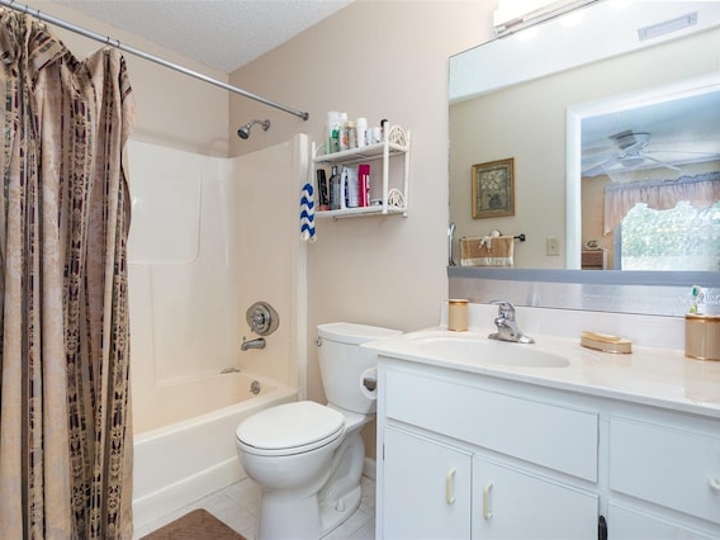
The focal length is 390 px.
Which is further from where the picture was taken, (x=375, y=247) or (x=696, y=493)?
(x=375, y=247)

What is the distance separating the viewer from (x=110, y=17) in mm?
2116

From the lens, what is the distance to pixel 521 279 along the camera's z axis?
1504 millimetres

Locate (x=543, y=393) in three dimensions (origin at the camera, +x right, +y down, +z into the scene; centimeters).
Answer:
(45, 30, 97)

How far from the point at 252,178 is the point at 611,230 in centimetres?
192

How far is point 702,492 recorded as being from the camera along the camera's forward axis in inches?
31.1

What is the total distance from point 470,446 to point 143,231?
203cm

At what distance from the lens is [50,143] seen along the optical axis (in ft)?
4.22

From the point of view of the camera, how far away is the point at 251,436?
135cm

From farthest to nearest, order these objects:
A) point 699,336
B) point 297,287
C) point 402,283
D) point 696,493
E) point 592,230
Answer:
1. point 297,287
2. point 402,283
3. point 592,230
4. point 699,336
5. point 696,493

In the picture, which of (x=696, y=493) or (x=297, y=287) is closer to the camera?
(x=696, y=493)

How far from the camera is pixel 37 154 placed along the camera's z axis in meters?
1.27

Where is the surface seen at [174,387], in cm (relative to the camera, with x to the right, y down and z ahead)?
(-109, 69, 227)

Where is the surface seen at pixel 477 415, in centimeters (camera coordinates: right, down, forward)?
(32, 40, 108)

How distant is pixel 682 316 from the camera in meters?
1.20

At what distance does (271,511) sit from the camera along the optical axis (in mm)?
1426

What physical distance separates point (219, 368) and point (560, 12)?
2.51 m

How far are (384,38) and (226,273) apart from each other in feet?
5.41

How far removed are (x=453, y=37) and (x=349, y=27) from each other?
643 millimetres

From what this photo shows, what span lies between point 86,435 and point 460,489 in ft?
4.31

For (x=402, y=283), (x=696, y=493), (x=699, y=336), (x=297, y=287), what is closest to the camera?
(x=696, y=493)

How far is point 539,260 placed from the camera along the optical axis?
1467 millimetres
